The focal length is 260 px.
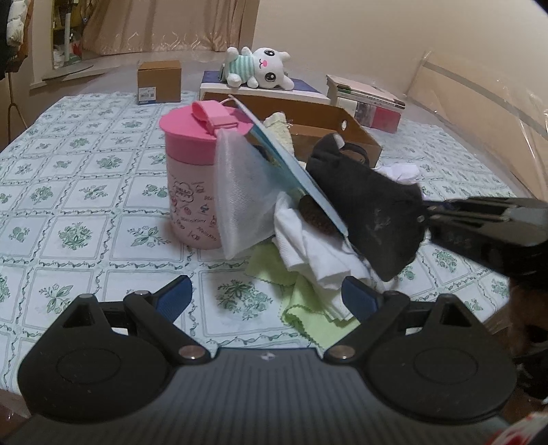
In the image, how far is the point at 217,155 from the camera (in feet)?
0.60

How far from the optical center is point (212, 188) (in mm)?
231

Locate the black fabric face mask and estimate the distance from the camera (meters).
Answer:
[370,205], 0.207 meters

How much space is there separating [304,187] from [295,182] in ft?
0.07

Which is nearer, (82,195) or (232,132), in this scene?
(232,132)

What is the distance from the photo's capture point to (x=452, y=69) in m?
1.16

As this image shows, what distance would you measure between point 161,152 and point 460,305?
1.472ft

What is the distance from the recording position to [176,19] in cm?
151.9

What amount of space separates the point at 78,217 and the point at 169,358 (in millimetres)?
302

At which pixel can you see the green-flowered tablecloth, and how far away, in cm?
(79, 191), 30.1 cm

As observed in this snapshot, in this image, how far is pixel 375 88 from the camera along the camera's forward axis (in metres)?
0.75

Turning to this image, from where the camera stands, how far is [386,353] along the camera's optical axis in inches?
2.16

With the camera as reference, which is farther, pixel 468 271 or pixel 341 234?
pixel 468 271

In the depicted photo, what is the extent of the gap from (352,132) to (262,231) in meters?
0.42

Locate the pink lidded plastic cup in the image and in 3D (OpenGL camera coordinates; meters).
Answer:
(192,181), at (-0.068, 0.032, -0.224)

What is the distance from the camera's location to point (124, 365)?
4.9 centimetres

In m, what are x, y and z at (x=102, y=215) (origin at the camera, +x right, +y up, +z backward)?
(-0.210, 0.002, -0.279)

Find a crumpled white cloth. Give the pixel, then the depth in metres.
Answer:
[315, 246], 0.217 metres

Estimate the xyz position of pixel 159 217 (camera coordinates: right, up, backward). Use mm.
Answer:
(-133, -1, -297)

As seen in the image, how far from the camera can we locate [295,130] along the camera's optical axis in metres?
0.56

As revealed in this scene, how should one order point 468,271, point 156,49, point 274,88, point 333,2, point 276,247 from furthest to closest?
point 156,49
point 333,2
point 274,88
point 468,271
point 276,247

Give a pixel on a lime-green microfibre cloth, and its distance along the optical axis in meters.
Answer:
(308, 318), 0.223 meters
